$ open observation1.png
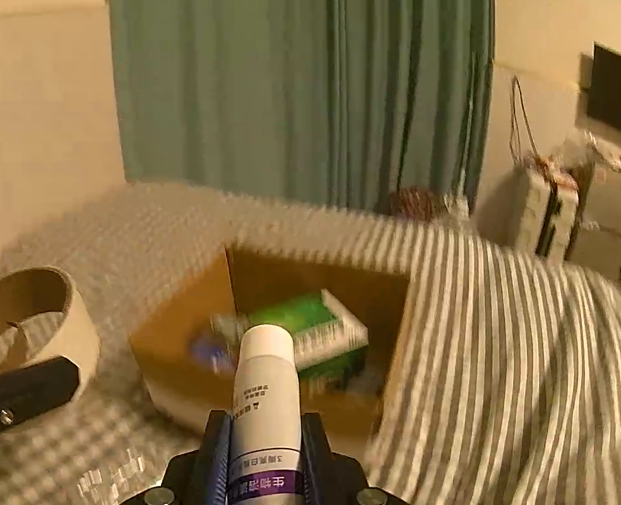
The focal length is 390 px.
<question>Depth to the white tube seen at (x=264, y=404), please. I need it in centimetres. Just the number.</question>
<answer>10.4</answer>
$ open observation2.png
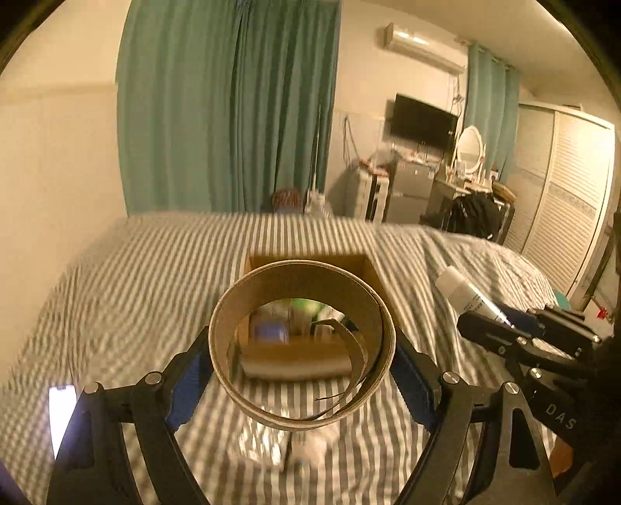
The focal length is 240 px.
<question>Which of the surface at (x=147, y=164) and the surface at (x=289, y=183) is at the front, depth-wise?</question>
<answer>surface at (x=147, y=164)</answer>
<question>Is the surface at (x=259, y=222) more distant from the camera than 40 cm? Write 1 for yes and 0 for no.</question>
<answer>1</answer>
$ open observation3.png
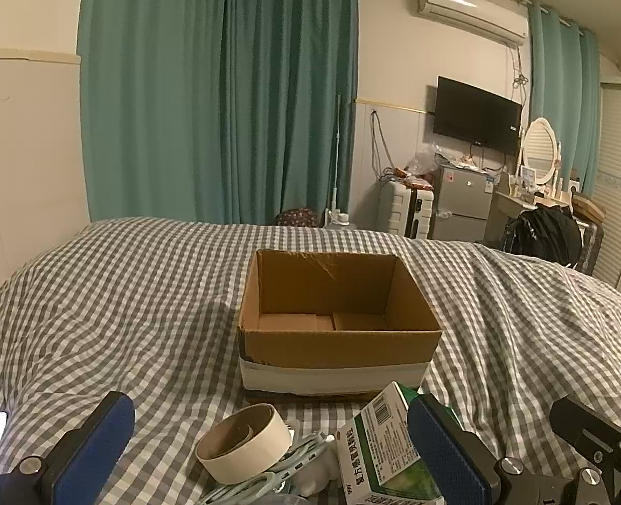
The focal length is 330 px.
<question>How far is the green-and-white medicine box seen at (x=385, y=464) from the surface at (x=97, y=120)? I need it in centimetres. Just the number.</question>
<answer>108.8</answer>
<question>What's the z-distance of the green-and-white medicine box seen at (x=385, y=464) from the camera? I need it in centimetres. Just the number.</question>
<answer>19.1</answer>
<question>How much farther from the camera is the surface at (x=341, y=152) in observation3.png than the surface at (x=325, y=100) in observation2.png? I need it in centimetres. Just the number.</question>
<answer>50.5</answer>
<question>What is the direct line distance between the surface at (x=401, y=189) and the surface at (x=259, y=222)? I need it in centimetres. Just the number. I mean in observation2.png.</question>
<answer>154.5</answer>
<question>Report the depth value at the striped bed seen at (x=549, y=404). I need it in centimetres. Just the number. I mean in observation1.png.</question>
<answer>32.2</answer>
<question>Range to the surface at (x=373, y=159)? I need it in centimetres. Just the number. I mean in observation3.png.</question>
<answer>225.5</answer>
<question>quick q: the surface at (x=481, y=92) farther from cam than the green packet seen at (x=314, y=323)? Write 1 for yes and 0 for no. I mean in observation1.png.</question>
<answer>1</answer>
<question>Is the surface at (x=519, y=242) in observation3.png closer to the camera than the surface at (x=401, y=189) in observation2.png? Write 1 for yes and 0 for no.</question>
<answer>1</answer>
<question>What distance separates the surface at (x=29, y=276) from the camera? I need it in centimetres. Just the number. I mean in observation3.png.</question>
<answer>43.4</answer>
